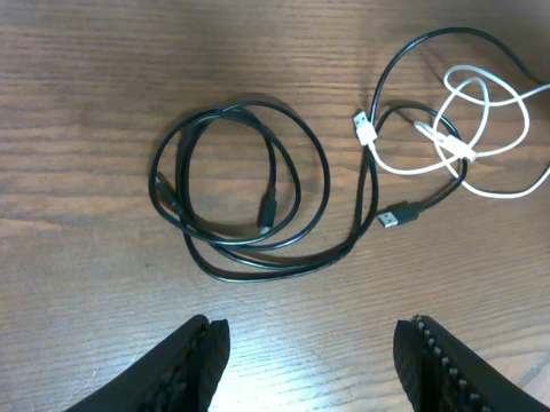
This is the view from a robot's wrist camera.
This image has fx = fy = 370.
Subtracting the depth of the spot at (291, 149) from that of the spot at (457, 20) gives forty-eight millimetres.
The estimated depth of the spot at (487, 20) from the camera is three hundred fifty-five millimetres.
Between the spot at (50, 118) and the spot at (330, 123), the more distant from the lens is the spot at (330, 123).
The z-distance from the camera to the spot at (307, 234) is two hundred seventy-four millimetres.
